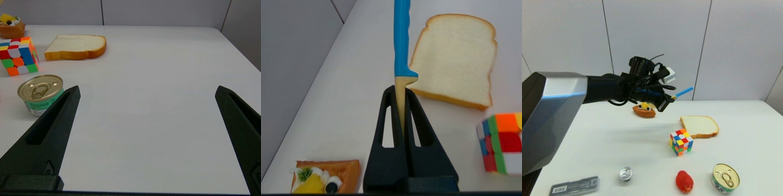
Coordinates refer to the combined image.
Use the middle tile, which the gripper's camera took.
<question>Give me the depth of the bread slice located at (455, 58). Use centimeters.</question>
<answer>The camera is 23.2 centimeters from the bread slice located at (455, 58).</answer>
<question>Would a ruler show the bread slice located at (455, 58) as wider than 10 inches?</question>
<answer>No.</answer>
